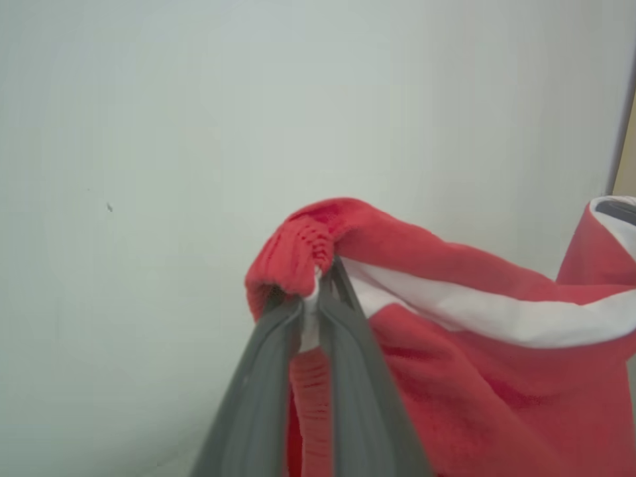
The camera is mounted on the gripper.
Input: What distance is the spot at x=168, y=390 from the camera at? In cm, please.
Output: 42 centimeters
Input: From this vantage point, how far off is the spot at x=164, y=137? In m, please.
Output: 0.37 meters
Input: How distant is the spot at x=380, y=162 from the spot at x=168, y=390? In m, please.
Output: 0.48 meters
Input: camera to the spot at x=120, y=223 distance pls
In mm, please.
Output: 357 millimeters
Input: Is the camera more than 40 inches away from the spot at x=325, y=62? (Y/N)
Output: N
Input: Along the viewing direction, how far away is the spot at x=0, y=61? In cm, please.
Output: 28 centimeters
